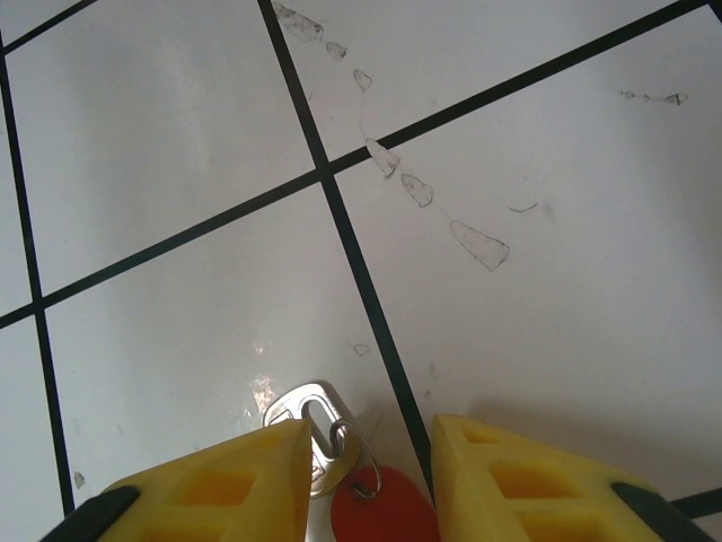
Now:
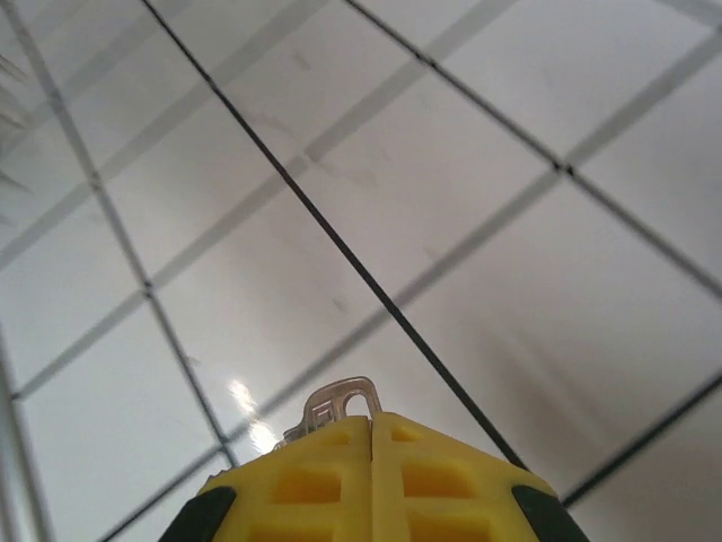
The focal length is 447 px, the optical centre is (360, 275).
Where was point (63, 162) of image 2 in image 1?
out of view
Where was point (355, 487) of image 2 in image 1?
on the gripper
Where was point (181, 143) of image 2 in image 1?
[151, 27]
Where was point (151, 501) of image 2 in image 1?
out of view
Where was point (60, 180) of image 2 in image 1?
out of view
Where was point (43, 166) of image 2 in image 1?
out of view
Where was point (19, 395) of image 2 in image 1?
out of view
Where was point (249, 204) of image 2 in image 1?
[242, 208]
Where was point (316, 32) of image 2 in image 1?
out of view
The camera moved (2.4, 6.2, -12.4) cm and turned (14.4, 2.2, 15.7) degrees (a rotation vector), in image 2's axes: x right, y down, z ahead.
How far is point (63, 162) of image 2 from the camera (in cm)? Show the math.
Same point in image 1: out of view, so can't triangulate
Depth ≈ 30.9 cm
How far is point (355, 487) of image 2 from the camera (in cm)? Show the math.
Same point in image 1: it moves with the camera, so can't triangulate
Depth ≈ 6.4 cm
